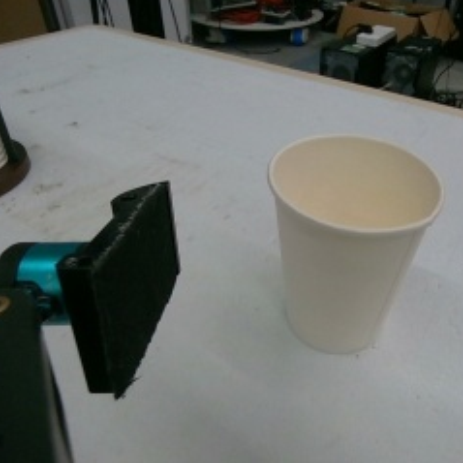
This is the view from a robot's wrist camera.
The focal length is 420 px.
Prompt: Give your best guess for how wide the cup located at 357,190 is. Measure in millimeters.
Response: 59mm

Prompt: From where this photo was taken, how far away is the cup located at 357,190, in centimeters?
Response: 20.9cm

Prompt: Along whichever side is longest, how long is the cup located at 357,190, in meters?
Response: 0.101m

